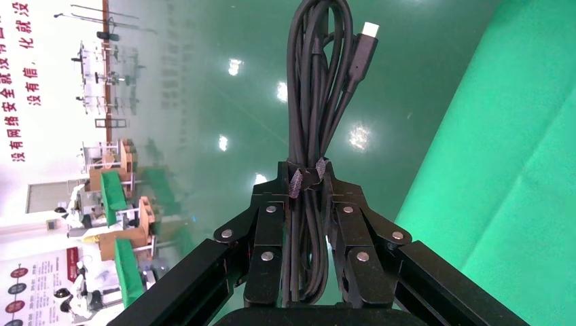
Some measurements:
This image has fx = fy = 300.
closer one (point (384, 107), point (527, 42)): point (527, 42)
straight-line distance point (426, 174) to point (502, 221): 4.8 inches
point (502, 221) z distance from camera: 15.9 inches
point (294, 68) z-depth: 5.6 inches
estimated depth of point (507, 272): 15.9 inches
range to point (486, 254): 16.6 inches
